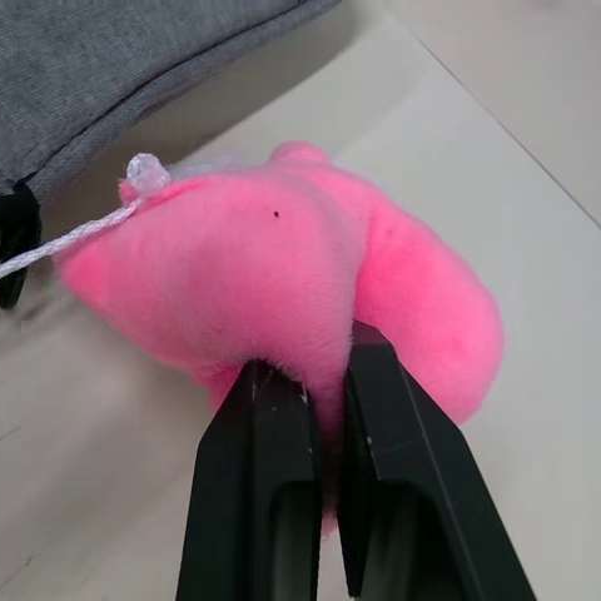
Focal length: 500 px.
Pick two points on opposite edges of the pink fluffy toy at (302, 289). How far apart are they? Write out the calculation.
Real size ≈ 5.8 cm
Edges: (211, 402), (381, 193)
Apparent size = √((381 − 211)² + (402 − 193)²) = 269 px
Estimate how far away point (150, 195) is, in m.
0.097
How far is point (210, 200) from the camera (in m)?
0.087
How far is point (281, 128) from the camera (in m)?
0.172
